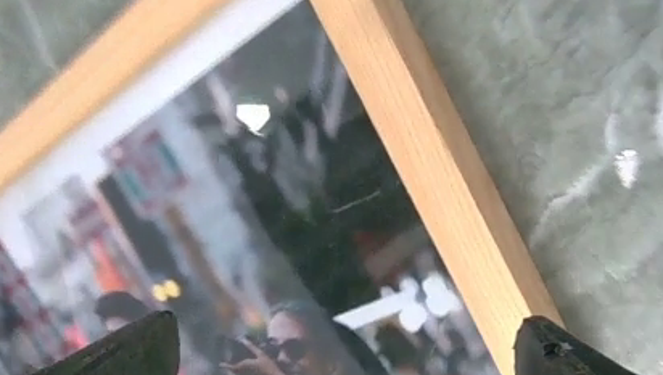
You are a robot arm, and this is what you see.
<question>What's the camera depth reading for pixel (436, 5) in mm? A rough figure will do. Format: JSON</question>
<answer>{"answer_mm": 228}</answer>
<question>So how far away from us is pixel (631, 362) in this picture in mm? A rough figure will do. Format: JSON</question>
<answer>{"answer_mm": 223}</answer>
<question>From pixel (518, 317), how far is pixel (436, 5) in mm? A rough figure will do. Format: JSON</question>
<answer>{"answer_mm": 104}</answer>
<question>Estimate how far from the lens pixel (580, 76) is. Report lengths in mm. A rough figure will do. Format: JSON</question>
<answer>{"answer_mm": 210}</answer>
